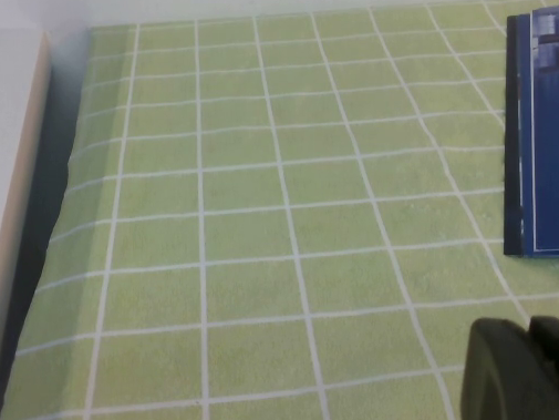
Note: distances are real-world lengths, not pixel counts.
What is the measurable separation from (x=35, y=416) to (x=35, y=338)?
0.144 feet

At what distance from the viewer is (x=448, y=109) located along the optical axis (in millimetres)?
473

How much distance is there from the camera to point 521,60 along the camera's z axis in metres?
0.496

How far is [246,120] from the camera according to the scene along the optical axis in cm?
46.7

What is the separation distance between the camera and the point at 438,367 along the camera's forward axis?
0.307 meters

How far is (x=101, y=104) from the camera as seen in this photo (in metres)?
0.488

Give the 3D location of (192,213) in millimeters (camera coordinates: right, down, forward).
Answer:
(-52, 2, 392)

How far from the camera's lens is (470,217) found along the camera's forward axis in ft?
1.261

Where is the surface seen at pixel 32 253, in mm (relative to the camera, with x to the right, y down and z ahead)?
(-163, 29, 439)

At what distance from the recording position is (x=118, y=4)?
22.62 inches

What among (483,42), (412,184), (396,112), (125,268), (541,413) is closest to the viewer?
(541,413)

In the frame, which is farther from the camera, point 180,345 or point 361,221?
point 361,221

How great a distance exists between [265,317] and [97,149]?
0.189 m

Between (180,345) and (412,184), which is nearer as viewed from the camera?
(180,345)

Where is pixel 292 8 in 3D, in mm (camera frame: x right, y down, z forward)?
(12, -180, 596)

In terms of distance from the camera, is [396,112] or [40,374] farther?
[396,112]

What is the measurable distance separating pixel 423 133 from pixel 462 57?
0.379 feet

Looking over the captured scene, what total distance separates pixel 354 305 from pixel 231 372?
2.81 inches

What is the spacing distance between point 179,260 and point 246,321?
5.7 centimetres

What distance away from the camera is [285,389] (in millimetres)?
299

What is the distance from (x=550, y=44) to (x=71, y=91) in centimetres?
40.2

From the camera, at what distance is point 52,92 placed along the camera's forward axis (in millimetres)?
600

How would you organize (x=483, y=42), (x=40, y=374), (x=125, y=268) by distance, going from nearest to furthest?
(x=40, y=374) < (x=125, y=268) < (x=483, y=42)
